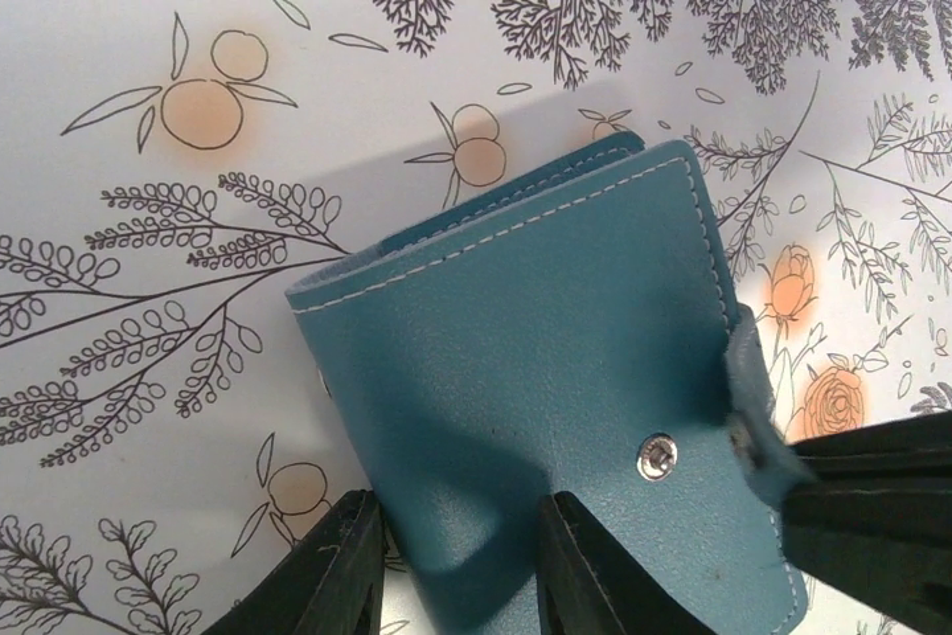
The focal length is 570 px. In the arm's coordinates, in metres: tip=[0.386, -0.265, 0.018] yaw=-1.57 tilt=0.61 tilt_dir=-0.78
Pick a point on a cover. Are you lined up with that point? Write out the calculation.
Cover: pixel (522, 371)
Going straight down, the gripper lands at: (461, 522)
Gap right in the picture ≈ 0.006 m
Gap up in the picture ≈ 0.026 m
Picture right, in the arm's axes = (cos(yaw), sin(yaw)) = (cos(-1.57), sin(-1.57)) = (0.001, -1.000)
Picture up, in the arm's axes = (-sin(yaw), cos(yaw)) = (1.000, 0.001)
Move = gap right * picture right + gap up * picture up = 0.006 * (0.001, -1.000) + 0.026 * (1.000, 0.001) = (0.026, -0.006) m
Target = tip + move = (0.386, -0.265) + (0.026, -0.006) = (0.412, -0.271) m
Distance to move = sqrt(0.026^2 + (-0.006)^2) = 0.027 m
Lined up (within 0.02 m)? 0.027 >= 0.02, so no
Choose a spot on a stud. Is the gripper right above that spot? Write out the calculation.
Stud: pixel (656, 457)
Going straight down, the gripper lands at: (461, 522)
Gap right in the picture ≈ 0.034 m
Gap up in the picture ≈ 0.008 m
Picture right, in the arm's axes = (cos(yaw), sin(yaw)) = (cos(-1.57), sin(-1.57)) = (0.001, -1.000)
Picture up, in the arm's axes = (-sin(yaw), cos(yaw)) = (1.000, 0.001)
Move = gap right * picture right + gap up * picture up = 0.034 * (0.001, -1.000) + 0.008 * (1.000, 0.001) = (0.008, -0.034) m
Target = tip + move = (0.386, -0.265) + (0.008, -0.034) = (0.394, -0.299) m
Distance to move = sqrt(0.008^2 + (-0.034)^2) = 0.035 m
Lined up (within 0.02 m)? 0.035 >= 0.02, so no
